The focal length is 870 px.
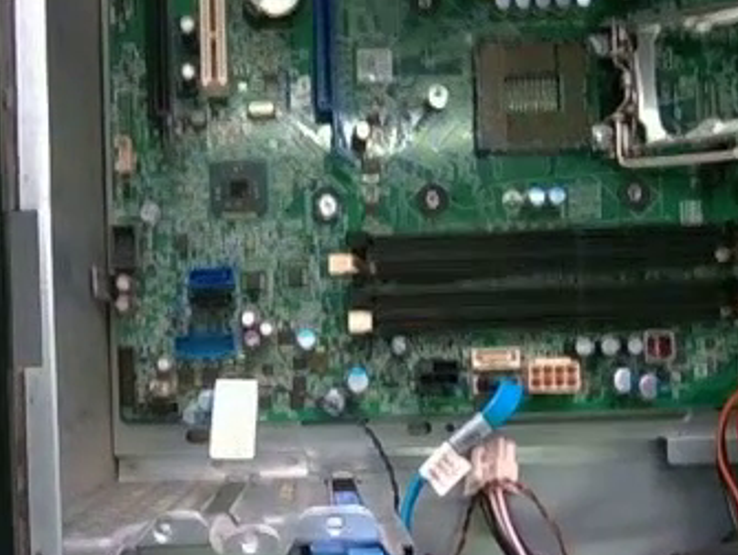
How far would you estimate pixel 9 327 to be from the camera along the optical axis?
0.548 ft

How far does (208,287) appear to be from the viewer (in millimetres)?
316

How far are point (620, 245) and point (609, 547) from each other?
114 millimetres

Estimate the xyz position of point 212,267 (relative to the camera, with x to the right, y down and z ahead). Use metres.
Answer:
(-0.057, -0.003, 0.314)

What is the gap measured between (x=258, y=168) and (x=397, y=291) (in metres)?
0.069

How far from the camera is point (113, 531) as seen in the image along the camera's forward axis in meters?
0.198

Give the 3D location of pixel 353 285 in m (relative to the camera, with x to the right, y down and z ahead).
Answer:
(-0.006, 0.003, 0.319)

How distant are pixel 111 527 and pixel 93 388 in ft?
0.295

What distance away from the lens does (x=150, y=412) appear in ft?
1.020

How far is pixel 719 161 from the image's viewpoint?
33.8cm

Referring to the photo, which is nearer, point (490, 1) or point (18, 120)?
point (18, 120)

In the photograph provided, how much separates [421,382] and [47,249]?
0.567ft

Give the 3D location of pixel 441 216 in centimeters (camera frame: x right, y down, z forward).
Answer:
(2.6, -2.2, 33.0)

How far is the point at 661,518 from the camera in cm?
33.5

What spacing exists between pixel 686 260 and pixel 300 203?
0.466 feet

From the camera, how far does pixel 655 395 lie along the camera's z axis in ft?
1.057

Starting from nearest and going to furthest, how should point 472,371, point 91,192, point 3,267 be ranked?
point 3,267 → point 91,192 → point 472,371

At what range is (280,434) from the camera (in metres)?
0.320

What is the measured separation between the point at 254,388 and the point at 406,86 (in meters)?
0.134

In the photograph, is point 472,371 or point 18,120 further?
point 472,371

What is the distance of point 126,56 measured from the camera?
12.87 inches

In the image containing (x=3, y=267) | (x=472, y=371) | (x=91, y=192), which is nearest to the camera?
(x=3, y=267)

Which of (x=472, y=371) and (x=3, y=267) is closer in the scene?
(x=3, y=267)
